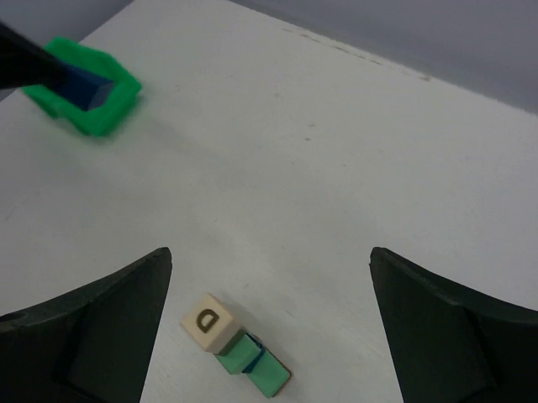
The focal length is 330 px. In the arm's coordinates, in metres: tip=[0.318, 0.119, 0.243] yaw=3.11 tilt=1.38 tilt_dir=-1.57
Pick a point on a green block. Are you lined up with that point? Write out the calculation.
Green block: pixel (245, 350)
Going straight down, the gripper lands at: (304, 330)
Error right in the image ≈ -0.043 m
Error up in the image ≈ -0.030 m
Image right, in the arm's axes = (cos(yaw), sin(yaw)) = (cos(3.11), sin(3.11)) = (-1.000, 0.032)
Image up, in the arm's axes = (-sin(yaw), cos(yaw)) = (-0.032, -1.000)
Move = error right · image right + error up · image up = -0.043 · (-1.000, 0.032) + (-0.030) · (-0.032, -1.000) = (0.044, 0.029) m
New position = tip + move = (0.318, 0.119) + (0.044, 0.029) = (0.362, 0.148) m
Distance to move = √(0.044² + 0.029²) = 0.053 m
Lined up (within 0.02 m)? 0.053 ≥ 0.02, so no
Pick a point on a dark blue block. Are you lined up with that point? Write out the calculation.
Dark blue block: pixel (85, 88)
Going straight down, the gripper lands at: (304, 330)
Error right in the image ≈ -0.181 m
Error up in the image ≈ 0.181 m
Image right, in the arm's axes = (cos(yaw), sin(yaw)) = (cos(3.11), sin(3.11)) = (-1.000, 0.032)
Image up, in the arm's axes = (-sin(yaw), cos(yaw)) = (-0.032, -1.000)
Move = error right · image right + error up · image up = -0.181 · (-1.000, 0.032) + 0.181 · (-0.032, -1.000) = (0.175, -0.187) m
New position = tip + move = (0.318, 0.119) + (0.175, -0.187) = (0.493, -0.068) m
Distance to move = √(0.175² + (-0.187)²) = 0.256 m
Lined up (within 0.02 m)? 0.256 ≥ 0.02, so no
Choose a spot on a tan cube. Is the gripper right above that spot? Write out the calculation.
Tan cube: pixel (210, 323)
Going straight down, the gripper lands at: (304, 330)
Error right in the image ≈ -0.056 m
Error up in the image ≈ -0.018 m (measured in the arm's xy plane; from this camera angle, the point appears above the landing spot)
Image right, in the arm's axes = (cos(yaw), sin(yaw)) = (cos(3.11), sin(3.11)) = (-1.000, 0.032)
Image up, in the arm's axes = (-sin(yaw), cos(yaw)) = (-0.032, -1.000)
Move = error right · image right + error up · image up = -0.056 · (-1.000, 0.032) + (-0.018) · (-0.032, -1.000) = (0.057, 0.016) m
New position = tip + move = (0.318, 0.119) + (0.057, 0.016) = (0.375, 0.135) m
Distance to move = √(0.057² + 0.016²) = 0.059 m
Lined up (within 0.02 m)? 0.059 ≥ 0.02, so no
